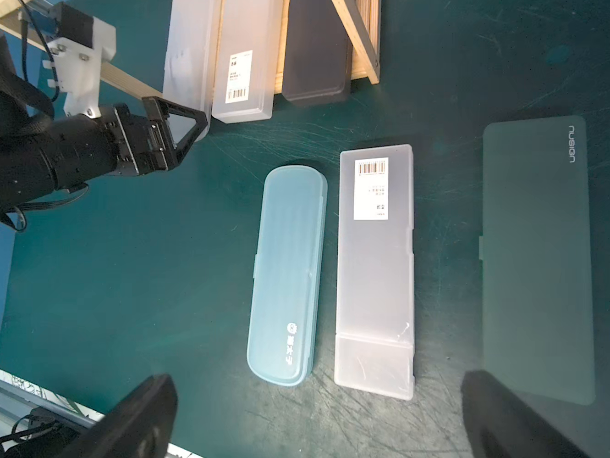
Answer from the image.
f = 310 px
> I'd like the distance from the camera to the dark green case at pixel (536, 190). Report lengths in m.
0.245 metres
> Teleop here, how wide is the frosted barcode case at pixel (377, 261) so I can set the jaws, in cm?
7.0 centimetres
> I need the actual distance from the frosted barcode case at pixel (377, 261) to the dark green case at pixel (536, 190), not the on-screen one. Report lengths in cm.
13.7 centimetres
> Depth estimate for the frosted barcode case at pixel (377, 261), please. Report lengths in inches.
11.4 inches
